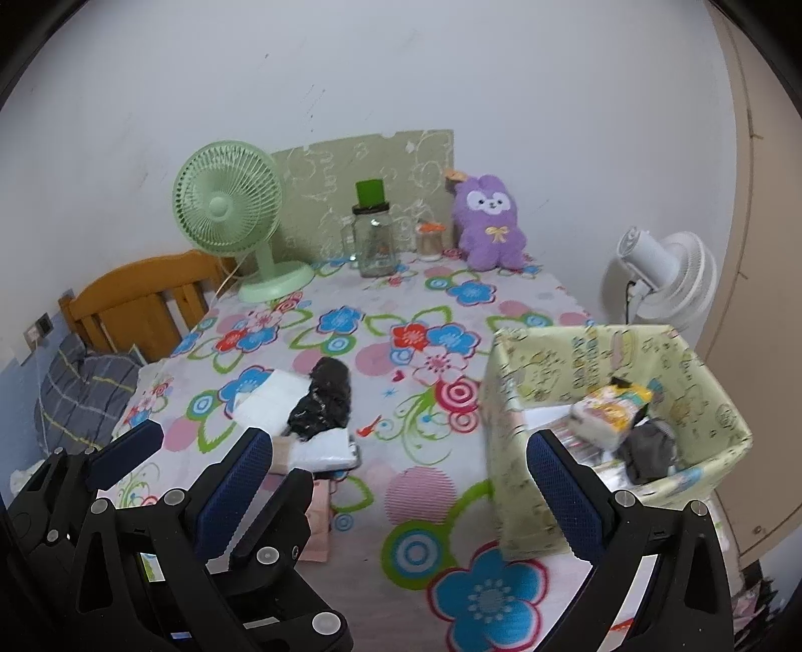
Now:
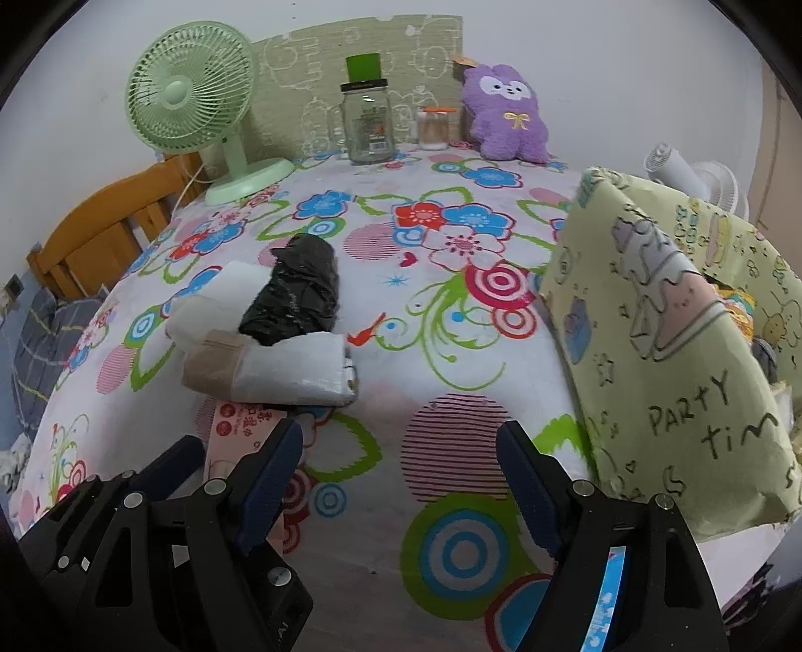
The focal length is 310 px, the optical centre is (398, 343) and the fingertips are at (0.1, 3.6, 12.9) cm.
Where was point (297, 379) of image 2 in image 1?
[325, 457]
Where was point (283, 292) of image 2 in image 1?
[317, 403]
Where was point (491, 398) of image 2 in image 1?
[440, 469]
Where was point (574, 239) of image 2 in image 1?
[488, 375]
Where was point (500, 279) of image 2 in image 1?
[459, 390]
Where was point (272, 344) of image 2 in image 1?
[309, 439]
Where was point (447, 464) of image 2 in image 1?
[411, 505]
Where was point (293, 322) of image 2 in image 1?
[322, 422]
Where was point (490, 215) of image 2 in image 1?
[463, 335]
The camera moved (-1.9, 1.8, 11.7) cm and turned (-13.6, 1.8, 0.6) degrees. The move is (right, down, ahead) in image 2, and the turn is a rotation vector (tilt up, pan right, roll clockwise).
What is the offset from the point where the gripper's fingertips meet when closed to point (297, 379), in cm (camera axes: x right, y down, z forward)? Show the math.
Same point in image 1: (325, 457)
Lens distortion: too large to triangulate
Depth by eye ≈ 13.9 cm
Right of the camera ≈ -4.7 cm
Down from the camera ≈ 1.7 cm
From the fingertips = (right, down, depth) - fingertips = (-4.7, 1.7, 13.9) - (0.1, 3.6, 12.9) = (-4.8, -1.9, 1.0) cm
Between the fingers? maybe
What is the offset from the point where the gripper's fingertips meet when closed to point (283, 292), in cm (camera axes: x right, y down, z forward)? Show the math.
Same point in image 1: (317, 403)
Lens distortion: too large to triangulate
Depth by eye ≈ 16.7 cm
Right of the camera ≈ -6.6 cm
Down from the camera ≈ -2.9 cm
From the fingertips = (right, down, depth) - fingertips = (-6.6, -2.9, 16.7) - (0.1, 3.6, 12.9) = (-6.7, -6.5, 3.8) cm
Between the fingers? no
